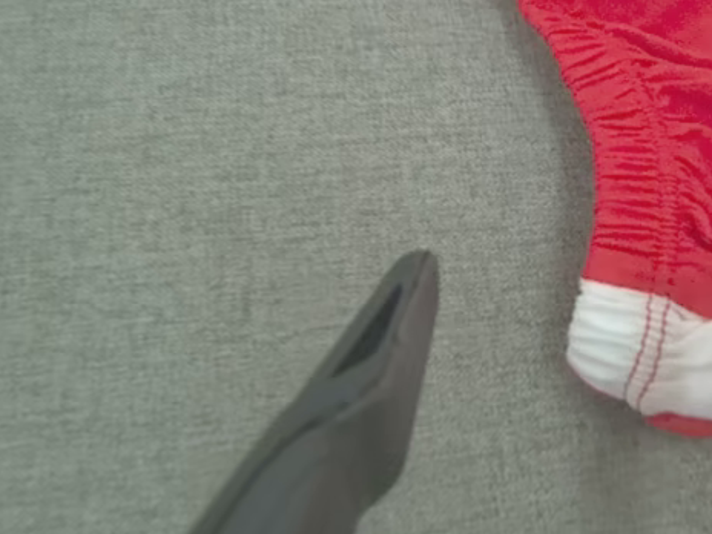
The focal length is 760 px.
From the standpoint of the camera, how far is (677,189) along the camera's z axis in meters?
0.126

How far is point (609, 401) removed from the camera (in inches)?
5.42

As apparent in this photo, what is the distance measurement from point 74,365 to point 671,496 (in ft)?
0.359

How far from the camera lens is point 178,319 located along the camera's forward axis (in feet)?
0.506

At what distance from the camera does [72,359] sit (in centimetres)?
15.4

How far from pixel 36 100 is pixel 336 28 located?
0.064 m

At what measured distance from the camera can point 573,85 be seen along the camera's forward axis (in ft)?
0.477

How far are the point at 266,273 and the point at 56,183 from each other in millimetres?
47

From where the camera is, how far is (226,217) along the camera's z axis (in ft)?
0.528

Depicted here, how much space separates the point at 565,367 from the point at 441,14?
0.298ft

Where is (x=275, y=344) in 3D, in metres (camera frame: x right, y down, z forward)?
(-0.014, 0.014, 0.150)

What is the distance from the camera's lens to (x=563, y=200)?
0.154 metres

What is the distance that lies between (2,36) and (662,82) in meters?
0.145

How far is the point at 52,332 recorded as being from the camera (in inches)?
6.16

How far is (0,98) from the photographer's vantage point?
0.180 metres

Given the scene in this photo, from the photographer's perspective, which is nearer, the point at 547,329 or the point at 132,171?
the point at 547,329

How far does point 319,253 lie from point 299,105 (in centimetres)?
3.6

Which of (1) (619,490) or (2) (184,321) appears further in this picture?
(2) (184,321)

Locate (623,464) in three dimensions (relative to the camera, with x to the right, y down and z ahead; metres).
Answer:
(0.048, 0.037, 0.134)

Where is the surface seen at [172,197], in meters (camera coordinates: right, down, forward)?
(-0.035, -0.014, 0.164)
